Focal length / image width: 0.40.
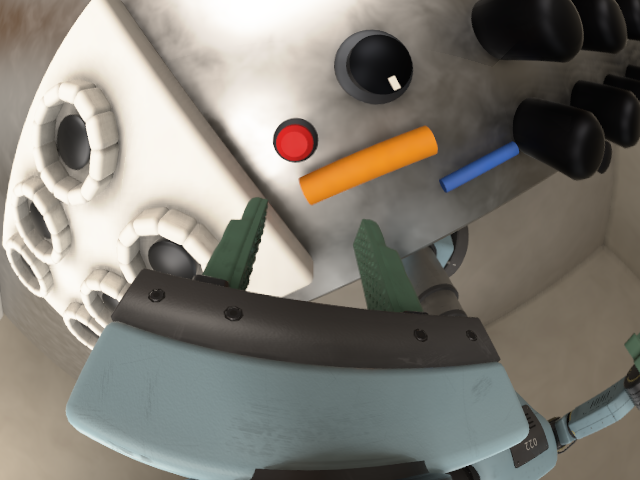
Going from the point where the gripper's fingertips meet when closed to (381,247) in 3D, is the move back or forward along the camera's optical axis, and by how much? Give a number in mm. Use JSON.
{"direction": "back", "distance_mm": 27}

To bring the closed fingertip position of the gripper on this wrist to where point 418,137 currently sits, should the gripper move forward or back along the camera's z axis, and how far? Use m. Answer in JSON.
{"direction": "forward", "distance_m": 0.097}

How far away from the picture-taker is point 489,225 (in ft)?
4.415

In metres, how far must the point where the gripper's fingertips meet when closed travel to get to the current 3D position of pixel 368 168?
0.142

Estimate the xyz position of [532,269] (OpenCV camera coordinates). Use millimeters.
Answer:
(1747, 243, 1584)

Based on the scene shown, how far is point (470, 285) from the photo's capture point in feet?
5.320

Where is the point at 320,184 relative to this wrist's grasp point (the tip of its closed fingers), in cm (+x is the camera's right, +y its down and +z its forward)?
(0.5, -5.0, 12.3)

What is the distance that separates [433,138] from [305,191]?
15.5 centimetres

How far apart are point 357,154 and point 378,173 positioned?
0.031 meters

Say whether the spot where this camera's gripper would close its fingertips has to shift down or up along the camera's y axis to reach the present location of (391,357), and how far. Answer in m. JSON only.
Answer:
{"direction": "down", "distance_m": 0.039}

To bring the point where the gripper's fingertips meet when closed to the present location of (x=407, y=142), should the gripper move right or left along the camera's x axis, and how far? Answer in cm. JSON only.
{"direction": "right", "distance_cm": 9.9}

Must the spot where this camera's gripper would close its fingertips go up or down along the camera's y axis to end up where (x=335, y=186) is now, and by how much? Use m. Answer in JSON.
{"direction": "up", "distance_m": 0.048}

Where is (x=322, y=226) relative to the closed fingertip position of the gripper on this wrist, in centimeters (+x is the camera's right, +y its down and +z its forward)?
(0.8, -0.8, 19.2)

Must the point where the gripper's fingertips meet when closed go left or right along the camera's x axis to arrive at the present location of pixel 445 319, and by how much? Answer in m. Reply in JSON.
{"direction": "right", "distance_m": 0.044}

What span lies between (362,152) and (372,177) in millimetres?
30

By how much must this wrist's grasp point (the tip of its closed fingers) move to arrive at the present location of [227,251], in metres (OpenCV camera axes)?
(-0.031, 0.015, -0.058)

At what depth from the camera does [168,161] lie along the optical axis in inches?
9.08

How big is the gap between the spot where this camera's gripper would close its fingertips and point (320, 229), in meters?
0.195

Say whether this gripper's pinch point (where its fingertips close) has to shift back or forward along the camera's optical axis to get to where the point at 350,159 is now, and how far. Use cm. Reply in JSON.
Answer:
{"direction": "forward", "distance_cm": 11.6}

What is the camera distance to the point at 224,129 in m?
0.268
